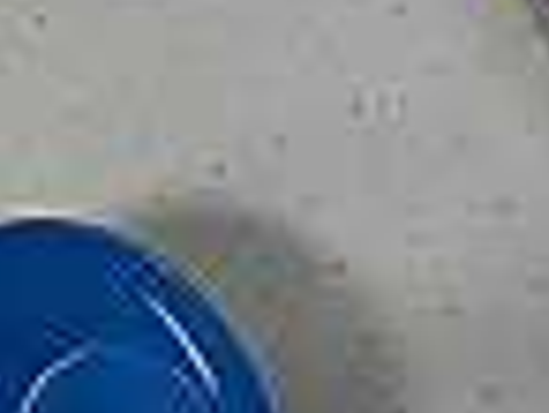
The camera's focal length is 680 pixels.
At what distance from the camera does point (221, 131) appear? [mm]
I'd estimate 234 mm.
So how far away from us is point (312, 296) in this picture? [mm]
I'd say 216 mm.
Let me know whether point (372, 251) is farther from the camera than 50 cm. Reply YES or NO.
NO
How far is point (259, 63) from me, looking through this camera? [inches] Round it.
Somewhere near 9 in.
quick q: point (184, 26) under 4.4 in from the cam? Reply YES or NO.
NO
